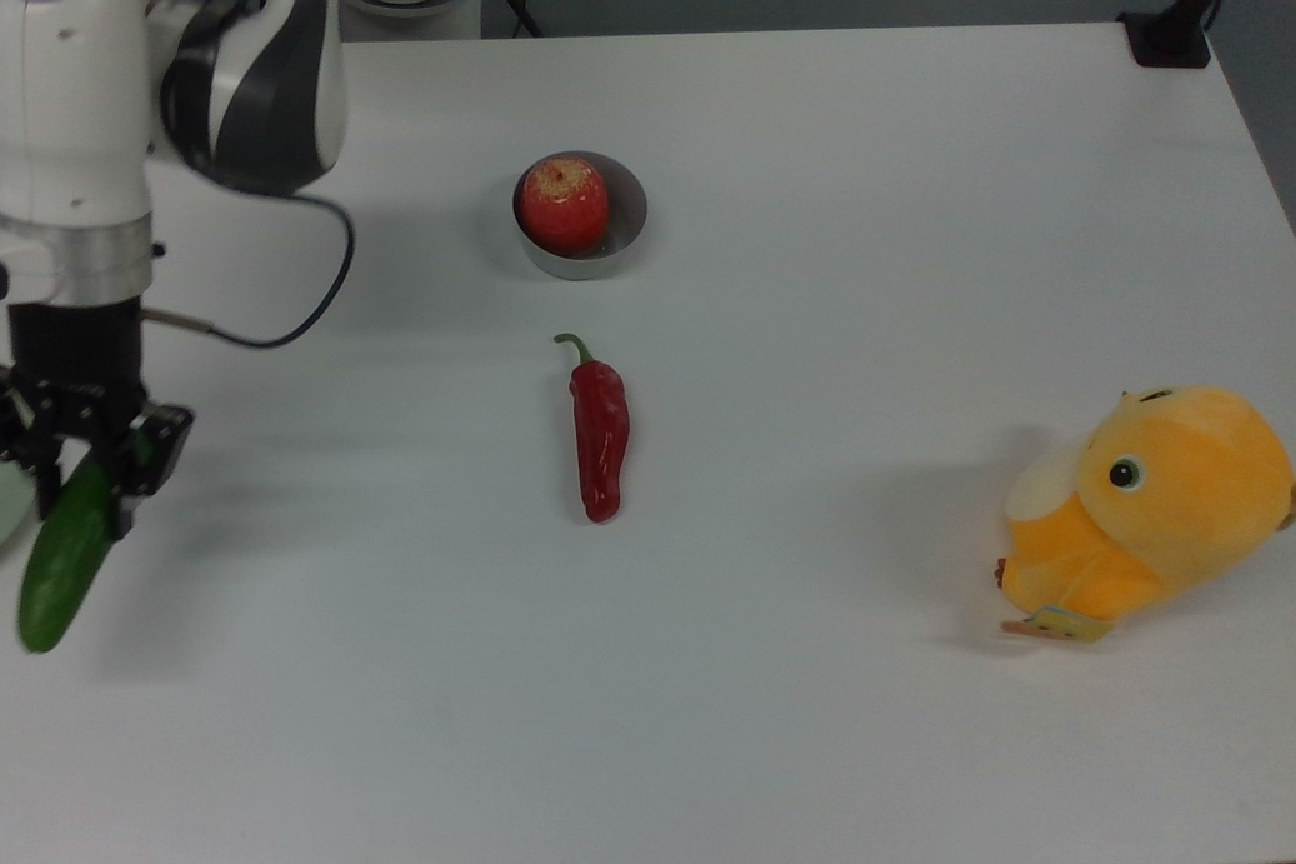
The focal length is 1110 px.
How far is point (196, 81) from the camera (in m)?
0.62
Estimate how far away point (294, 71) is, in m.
0.62
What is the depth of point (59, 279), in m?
0.60
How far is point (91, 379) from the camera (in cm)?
64.9
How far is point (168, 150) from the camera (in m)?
0.66
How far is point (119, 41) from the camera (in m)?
0.56
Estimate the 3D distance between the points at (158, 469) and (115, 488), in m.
0.04
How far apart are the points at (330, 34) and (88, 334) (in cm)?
22.1
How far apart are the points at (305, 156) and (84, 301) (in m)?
0.15
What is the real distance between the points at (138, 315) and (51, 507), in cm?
16.4
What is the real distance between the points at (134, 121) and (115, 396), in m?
0.17
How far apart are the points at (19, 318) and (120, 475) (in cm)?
12.1
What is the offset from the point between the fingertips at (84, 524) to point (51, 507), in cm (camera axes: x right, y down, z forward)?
-2.0, -1.2, -0.3
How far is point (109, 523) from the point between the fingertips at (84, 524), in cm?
3.1
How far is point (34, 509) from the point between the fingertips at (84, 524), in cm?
3.3
